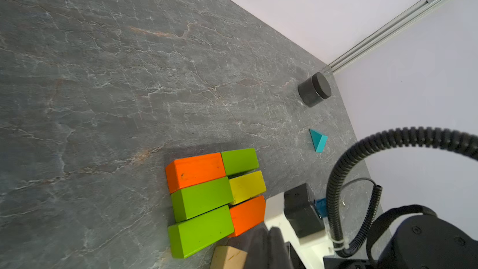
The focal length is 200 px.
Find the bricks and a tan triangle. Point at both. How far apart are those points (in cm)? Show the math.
Bricks: at (202, 198), depth ≈ 21.5 cm
Tan triangle: at (224, 267), depth ≈ 20.5 cm
Difference in the image plane ≈ 7.0 cm
Depth difference = 21.5 - 20.5 = 1.0 cm
Straight-line distance = sqrt(difference in the image plane^2 + depth difference^2) = sqrt(7.0^2 + 1.0^2) = 7.1 cm
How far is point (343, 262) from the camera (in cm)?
18.3
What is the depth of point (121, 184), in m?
0.195
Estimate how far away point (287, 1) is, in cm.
52.8
